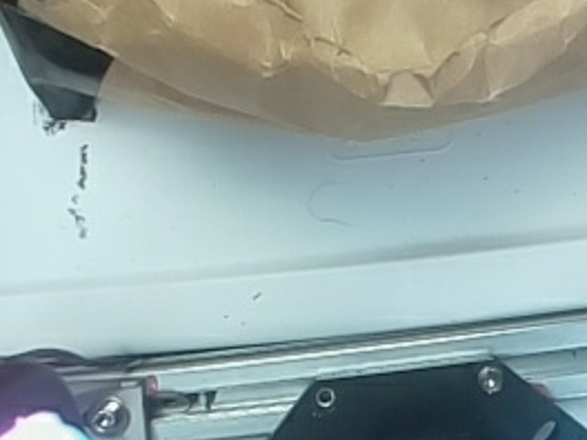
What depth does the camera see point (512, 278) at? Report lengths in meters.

From the lens, point (512, 278) is about 0.281 m away.

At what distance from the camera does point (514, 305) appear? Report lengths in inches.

Along the camera's viewing axis, point (514, 305) is 11.1 in out.

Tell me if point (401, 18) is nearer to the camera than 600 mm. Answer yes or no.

Yes.

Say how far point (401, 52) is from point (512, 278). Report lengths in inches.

The estimated distance from point (512, 278) to point (401, 52) is 3.8 in.

